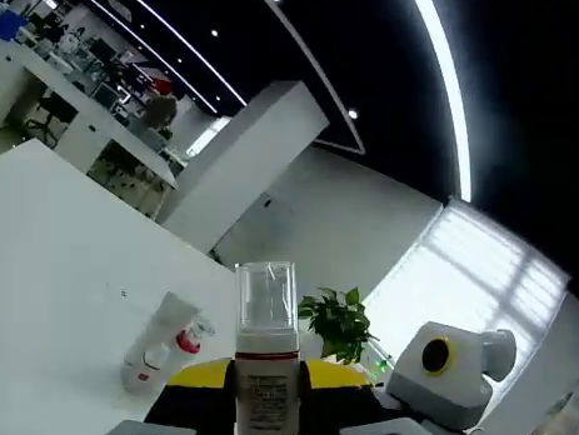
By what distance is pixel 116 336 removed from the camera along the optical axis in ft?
1.204

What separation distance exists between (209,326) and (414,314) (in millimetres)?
2316

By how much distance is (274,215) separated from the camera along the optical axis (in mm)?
3637

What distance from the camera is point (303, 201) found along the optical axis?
3.567m

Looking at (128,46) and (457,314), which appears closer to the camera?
(457,314)

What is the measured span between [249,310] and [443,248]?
108.20 inches

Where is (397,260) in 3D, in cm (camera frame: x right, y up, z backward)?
(110.3, -41.8, -251.4)

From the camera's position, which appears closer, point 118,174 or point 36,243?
point 36,243

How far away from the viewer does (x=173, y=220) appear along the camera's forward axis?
2616mm

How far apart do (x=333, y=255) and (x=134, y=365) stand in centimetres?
271.9

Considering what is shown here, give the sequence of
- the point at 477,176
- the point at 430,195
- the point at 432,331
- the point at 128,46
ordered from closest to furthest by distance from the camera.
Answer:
the point at 432,331
the point at 477,176
the point at 430,195
the point at 128,46

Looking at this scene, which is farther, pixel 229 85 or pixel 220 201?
pixel 229 85

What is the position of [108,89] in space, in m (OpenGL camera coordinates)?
(-2.486, 1.905, -2.772)

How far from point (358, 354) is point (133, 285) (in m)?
0.929

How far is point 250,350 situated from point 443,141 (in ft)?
9.427

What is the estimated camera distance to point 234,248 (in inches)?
144.62

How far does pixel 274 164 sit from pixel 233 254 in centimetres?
144.5

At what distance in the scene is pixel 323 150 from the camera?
13.019 ft

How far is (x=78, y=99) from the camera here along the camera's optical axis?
5.605ft

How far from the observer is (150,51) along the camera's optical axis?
448.6cm

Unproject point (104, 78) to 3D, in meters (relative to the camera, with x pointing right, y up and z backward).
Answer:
(-3.221, 2.640, -3.411)

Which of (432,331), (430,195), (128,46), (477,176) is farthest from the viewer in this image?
(128,46)

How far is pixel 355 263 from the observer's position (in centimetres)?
272.6
